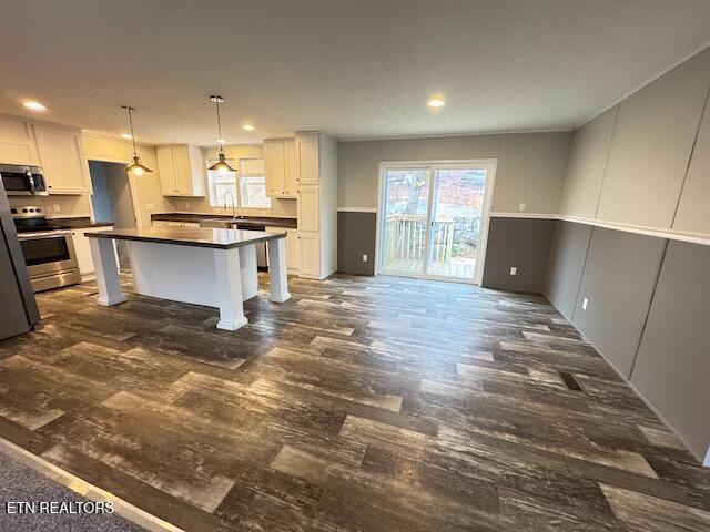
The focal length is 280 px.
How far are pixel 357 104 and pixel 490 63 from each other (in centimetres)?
142

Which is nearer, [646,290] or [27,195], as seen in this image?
[646,290]

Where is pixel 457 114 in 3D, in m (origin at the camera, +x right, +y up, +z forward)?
(1.24, 1.83, 3.41)

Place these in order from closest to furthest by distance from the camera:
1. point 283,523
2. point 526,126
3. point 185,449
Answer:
point 283,523
point 185,449
point 526,126

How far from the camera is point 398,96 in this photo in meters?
2.87

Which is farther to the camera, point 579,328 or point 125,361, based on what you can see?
point 579,328

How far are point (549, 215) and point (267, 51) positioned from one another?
13.9 feet

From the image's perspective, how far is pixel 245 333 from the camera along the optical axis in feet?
9.84

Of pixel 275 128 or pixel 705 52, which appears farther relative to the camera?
pixel 275 128

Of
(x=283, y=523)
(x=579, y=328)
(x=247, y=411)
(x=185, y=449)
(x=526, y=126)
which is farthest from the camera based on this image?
(x=526, y=126)

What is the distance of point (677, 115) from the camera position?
206 centimetres

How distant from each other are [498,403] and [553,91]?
9.32ft

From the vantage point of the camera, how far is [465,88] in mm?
2623

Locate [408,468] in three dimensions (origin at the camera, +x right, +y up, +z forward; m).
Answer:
(0.29, -1.10, 1.54)

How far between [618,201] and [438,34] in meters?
2.34

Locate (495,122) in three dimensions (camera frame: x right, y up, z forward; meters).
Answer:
(1.85, 1.89, 3.72)

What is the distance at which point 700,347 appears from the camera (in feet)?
5.61

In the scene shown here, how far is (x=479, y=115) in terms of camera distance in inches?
135

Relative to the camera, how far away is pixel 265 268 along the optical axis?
18.2 feet

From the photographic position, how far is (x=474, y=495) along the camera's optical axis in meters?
1.40

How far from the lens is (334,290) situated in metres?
4.42

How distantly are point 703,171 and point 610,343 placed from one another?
60.2 inches

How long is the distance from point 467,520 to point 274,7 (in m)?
2.78
